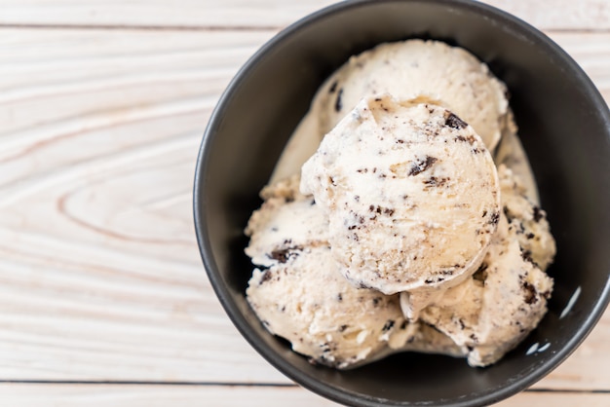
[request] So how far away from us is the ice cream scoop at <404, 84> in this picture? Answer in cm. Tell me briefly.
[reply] Roughly 32.7 centimeters from the viewpoint.
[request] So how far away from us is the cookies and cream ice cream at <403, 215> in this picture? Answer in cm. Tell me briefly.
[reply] 29.2 centimeters or so.
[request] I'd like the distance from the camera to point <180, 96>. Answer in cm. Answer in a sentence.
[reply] I'd estimate 36.8 centimeters.
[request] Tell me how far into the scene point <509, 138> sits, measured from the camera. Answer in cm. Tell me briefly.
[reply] Approximately 34.8 centimeters.
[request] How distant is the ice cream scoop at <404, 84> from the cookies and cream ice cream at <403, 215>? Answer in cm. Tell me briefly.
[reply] 5.3 centimeters
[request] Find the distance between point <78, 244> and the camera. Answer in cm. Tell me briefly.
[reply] 36.8 centimeters from the camera.
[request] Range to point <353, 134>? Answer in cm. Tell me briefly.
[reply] Somewhere near 30.0 centimeters.
